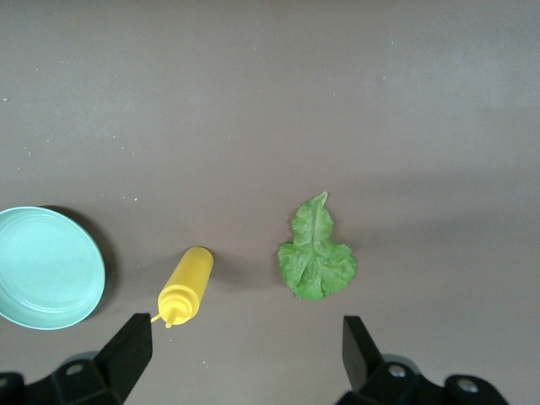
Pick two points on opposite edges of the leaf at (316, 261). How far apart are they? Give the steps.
Real size ≈ 13.9 cm
Edge pixels: (296, 215), (330, 294)
Size in the image = √((330 - 296)² + (294 - 215)²) = 86 px
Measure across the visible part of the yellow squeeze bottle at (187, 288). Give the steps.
Real size ≈ 4.5 cm
Edge pixels: (169, 280), (202, 295)
Size in the image = √((202 - 169)² + (295 - 280)²) = 36 px
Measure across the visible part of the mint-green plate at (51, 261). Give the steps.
Real size ≈ 18.7 cm
Edge pixels: (52, 211), (52, 328)
Size in the image = 328 - 211 = 117 px
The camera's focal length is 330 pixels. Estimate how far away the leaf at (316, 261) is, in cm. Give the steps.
Depth = focal length × real size / size in the image = 330 × 13.9 / 86 = 53.3 cm
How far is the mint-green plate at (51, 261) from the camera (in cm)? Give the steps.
Depth = focal length × real size / size in the image = 330 × 18.7 / 117 = 52.7 cm
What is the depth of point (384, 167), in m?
0.477
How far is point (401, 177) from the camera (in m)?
0.481
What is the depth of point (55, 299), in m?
0.516
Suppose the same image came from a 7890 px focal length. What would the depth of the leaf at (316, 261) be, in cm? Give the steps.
Depth = focal length × real size / size in the image = 7890 × 13.9 / 86 = 1275.2 cm
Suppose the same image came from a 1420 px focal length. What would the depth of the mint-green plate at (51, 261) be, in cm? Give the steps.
Depth = focal length × real size / size in the image = 1420 × 18.7 / 117 = 227.0 cm
